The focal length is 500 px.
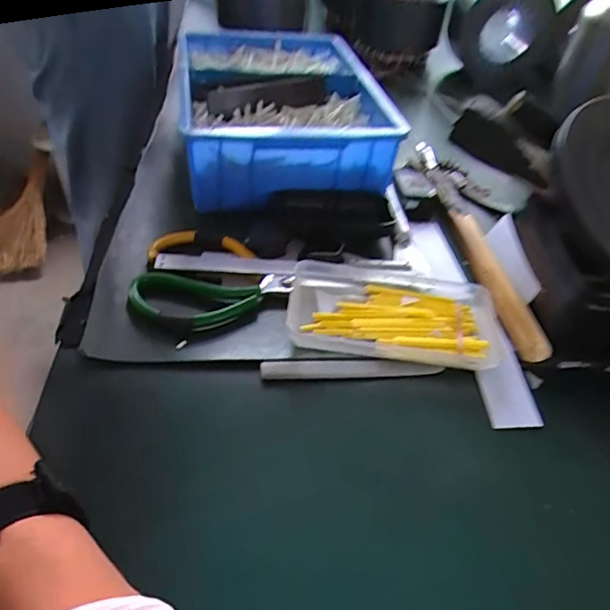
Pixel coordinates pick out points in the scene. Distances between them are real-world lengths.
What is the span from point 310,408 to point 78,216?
920mm

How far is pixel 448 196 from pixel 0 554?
18.22 inches

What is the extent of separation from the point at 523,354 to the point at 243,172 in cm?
29.2

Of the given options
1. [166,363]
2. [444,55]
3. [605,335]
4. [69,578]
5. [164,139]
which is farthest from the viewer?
[444,55]

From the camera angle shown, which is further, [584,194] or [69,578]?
[584,194]

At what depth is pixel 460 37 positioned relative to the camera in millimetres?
818

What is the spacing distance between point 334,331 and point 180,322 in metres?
0.113

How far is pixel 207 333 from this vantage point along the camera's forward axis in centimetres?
37.3

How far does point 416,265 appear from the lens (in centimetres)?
46.2

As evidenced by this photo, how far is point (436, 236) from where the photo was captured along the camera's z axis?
0.498 metres

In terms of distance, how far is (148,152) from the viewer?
54.1 cm

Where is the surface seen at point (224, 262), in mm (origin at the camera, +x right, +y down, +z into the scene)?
(-67, -35, 414)

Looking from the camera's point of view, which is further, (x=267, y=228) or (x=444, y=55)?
(x=444, y=55)

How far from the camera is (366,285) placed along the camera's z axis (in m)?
0.405

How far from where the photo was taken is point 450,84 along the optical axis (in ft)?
2.879

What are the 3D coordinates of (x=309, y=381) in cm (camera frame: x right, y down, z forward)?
(0.3, 5.4, 35.1)

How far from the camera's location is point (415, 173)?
560 mm

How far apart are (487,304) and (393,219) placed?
12.2cm

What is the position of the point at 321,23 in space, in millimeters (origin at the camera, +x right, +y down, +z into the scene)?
(32, -537, 951)

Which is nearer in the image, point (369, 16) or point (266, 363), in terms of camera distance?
point (266, 363)

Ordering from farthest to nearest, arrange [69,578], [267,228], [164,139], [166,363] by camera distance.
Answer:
[164,139], [267,228], [166,363], [69,578]

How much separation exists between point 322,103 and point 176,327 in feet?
1.033

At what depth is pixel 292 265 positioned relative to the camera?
0.410 m
